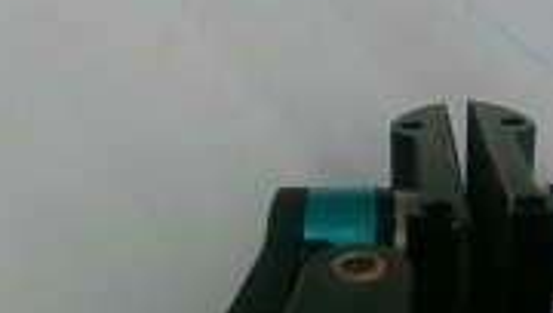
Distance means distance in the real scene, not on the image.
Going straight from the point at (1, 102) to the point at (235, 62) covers 47 millimeters.
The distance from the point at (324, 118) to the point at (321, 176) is 12 millimeters.
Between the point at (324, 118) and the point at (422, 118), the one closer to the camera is the point at (422, 118).
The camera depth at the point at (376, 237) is 84 millimeters.
